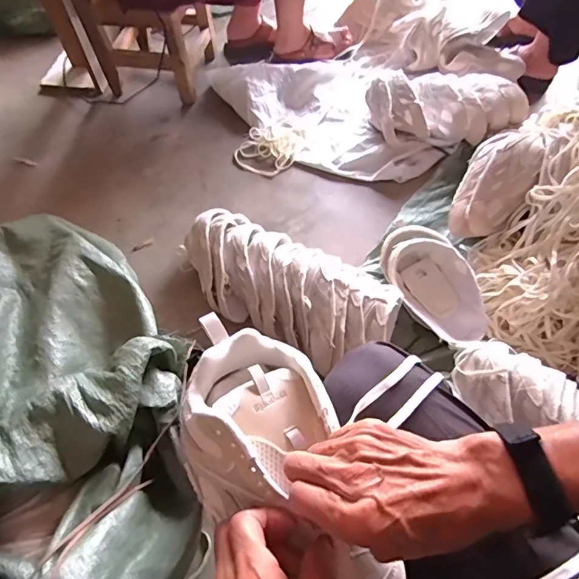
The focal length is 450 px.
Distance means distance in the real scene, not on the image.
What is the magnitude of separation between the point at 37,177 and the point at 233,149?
0.539 metres

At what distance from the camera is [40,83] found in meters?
1.436

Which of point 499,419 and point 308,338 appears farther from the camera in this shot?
point 308,338

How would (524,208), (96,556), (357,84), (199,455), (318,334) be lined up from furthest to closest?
(357,84) → (524,208) → (318,334) → (96,556) → (199,455)

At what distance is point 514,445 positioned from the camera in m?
0.291

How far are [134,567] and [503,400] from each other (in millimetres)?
602

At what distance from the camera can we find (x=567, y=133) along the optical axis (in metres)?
0.889

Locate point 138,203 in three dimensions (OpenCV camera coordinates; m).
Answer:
(-0.388, -0.221, 1.165)

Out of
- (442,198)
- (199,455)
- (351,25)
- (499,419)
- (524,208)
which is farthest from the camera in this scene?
(351,25)

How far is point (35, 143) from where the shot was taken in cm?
131.3

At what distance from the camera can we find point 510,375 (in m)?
0.743

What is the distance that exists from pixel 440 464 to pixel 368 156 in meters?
1.019

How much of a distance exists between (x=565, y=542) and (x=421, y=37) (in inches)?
54.20

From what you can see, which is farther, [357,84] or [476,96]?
[357,84]

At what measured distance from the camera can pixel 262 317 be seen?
2.971ft

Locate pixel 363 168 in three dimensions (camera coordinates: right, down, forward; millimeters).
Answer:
(197, -323, 1210)

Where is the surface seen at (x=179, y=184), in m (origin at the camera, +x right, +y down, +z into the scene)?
(-0.290, -0.277, 1.200)

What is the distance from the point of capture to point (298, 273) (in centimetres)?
87.5

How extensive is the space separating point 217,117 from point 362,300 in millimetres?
817

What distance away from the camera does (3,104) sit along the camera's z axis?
54.74 inches

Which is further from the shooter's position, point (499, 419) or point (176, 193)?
point (176, 193)

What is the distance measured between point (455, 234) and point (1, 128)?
51.92 inches

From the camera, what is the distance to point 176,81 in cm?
129.9
